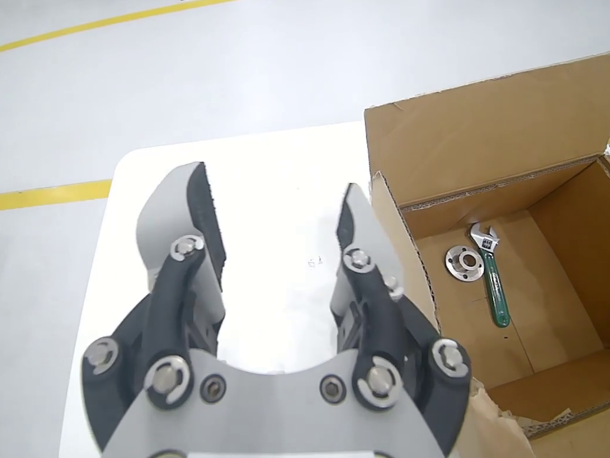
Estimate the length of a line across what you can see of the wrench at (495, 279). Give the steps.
Actual size ~ 13.7 cm
Opposite edges: (483, 232), (508, 325)
Size in the image = sqrt((508 - 483)**2 + (325 - 232)**2) = 96 px
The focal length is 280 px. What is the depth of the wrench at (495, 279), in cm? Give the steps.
Distance = focal length * actual size / size in the image = 280 * 13.7 / 96 = 40.0 cm
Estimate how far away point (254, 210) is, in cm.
51.9
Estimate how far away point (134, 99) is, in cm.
156.5
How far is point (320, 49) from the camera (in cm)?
159.9
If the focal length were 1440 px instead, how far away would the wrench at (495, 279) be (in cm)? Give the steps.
Distance = focal length * actual size / size in the image = 1440 * 13.7 / 96 = 205.5 cm
